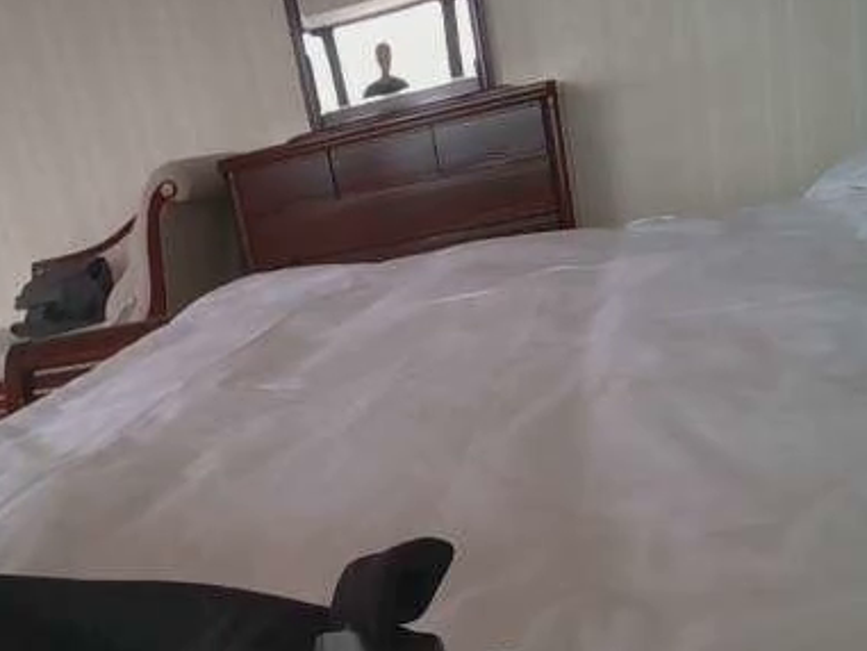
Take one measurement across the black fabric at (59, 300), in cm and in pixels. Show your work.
Physical span ≈ 37.9 cm
Opposite edges: (21, 310), (113, 286)
Apparent span = √((113 - 21)² + (310 - 286)²) = 95 px
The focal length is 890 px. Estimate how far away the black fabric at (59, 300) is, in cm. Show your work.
Depth = focal length · physical span / apparent span = 890 · 37.9 / 95 = 355.1 cm
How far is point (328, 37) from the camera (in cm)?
327.9
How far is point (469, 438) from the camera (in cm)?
58.9
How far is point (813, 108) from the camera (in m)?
2.980
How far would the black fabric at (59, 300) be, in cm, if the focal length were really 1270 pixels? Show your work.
Depth = focal length · physical span / apparent span = 1270 · 37.9 / 95 = 506.7 cm
